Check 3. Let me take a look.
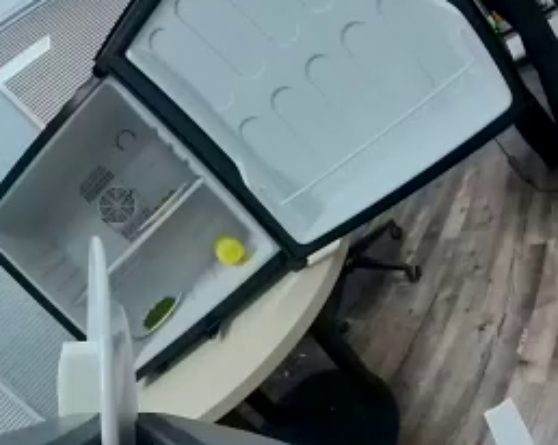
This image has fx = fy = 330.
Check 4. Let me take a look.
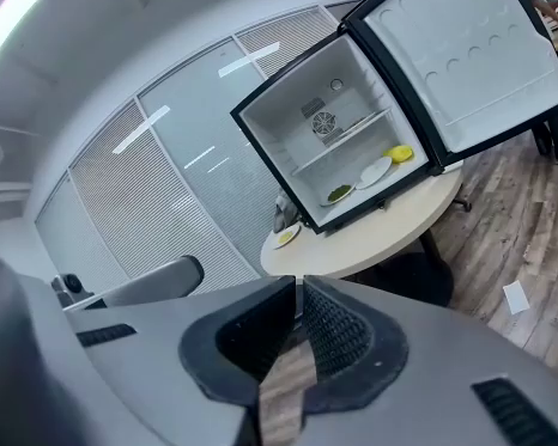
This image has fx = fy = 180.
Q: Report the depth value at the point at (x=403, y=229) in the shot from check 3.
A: 1.78 m
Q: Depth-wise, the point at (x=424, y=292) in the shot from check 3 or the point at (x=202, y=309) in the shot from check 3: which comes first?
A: The point at (x=202, y=309) in the shot from check 3
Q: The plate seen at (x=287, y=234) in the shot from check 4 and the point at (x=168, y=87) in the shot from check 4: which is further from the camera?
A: The point at (x=168, y=87) in the shot from check 4
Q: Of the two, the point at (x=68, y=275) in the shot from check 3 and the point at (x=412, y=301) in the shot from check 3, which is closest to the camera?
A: The point at (x=68, y=275) in the shot from check 3
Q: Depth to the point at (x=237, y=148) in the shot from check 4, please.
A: 1.46 m
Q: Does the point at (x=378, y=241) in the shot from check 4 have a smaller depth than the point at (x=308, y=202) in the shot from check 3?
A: Yes
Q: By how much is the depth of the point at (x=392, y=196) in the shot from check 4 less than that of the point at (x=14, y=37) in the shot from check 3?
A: 0.89 m
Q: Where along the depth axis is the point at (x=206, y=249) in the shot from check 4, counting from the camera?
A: 1.63 m
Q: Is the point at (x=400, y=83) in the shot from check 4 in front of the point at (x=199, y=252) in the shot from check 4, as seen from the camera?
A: Yes
